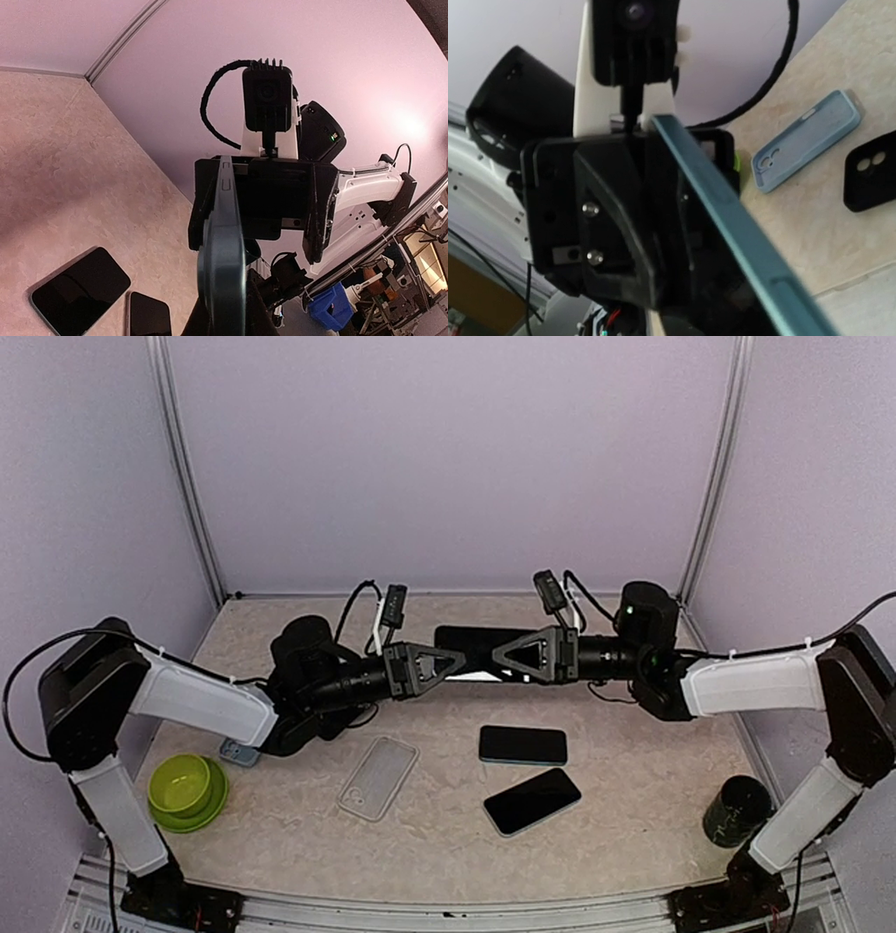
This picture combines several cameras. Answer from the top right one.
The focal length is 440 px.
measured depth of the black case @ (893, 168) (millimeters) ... 391
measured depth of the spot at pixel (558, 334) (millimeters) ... 753
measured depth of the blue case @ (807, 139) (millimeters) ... 529
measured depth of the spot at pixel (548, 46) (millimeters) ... 685
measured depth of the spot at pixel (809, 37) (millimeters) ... 740
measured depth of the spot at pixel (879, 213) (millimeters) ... 379
